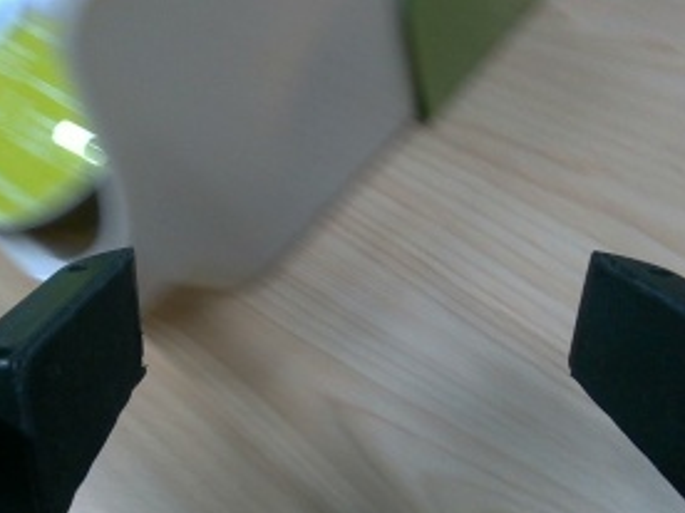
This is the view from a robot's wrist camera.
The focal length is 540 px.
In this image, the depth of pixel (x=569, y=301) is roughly seven inches.
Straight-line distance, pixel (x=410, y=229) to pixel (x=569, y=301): two inches.
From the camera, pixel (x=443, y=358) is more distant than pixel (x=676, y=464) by four inches.
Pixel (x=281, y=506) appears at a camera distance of five inches.
